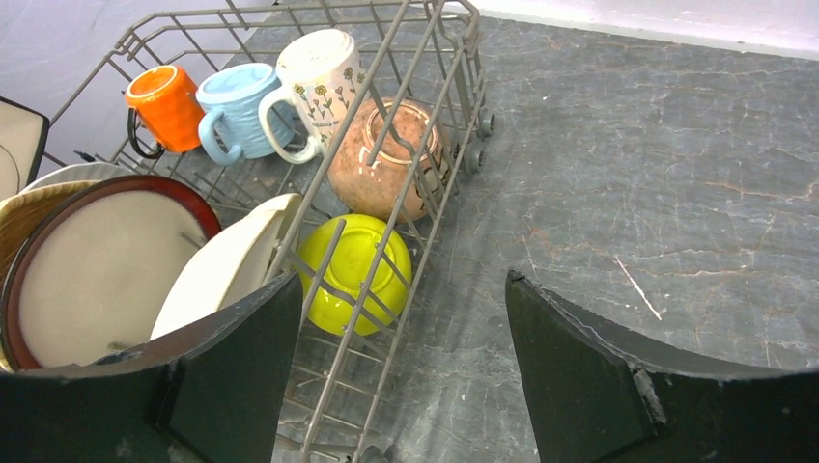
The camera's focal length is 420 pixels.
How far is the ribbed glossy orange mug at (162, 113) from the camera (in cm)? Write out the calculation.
Actual size ≈ 10.9 cm
Edge pixels: (151, 69), (173, 151)
Size in the image = √((173 - 151)² + (151 - 69)²) = 85 px
Depth = focal length · actual size / size in the image = 420 · 10.9 / 85 = 53.9 cm
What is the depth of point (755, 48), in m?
0.460
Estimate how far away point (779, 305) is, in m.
0.343
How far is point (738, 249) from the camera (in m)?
0.371
